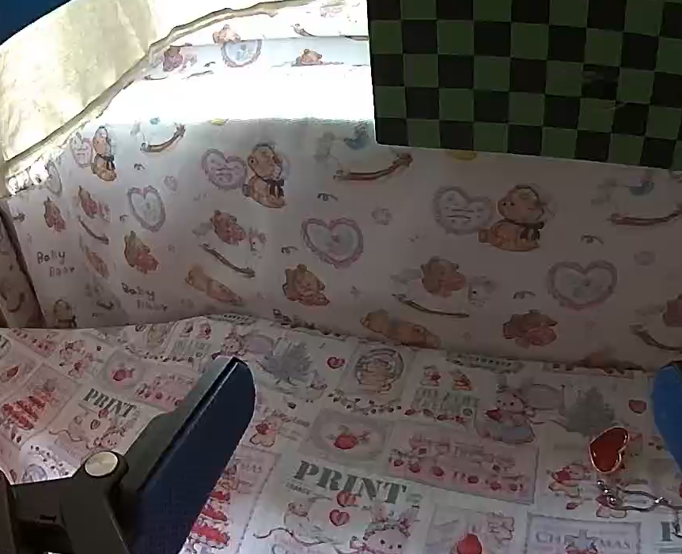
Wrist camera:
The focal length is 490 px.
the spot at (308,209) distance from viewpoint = 10.0 inches
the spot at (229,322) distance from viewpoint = 13.0 inches
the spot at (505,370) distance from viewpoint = 10.3 inches
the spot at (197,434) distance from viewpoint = 3.6 inches
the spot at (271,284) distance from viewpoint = 11.9 inches
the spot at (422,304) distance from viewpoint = 10.4 inches
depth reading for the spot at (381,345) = 11.5 inches
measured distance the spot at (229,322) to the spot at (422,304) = 5.5 inches
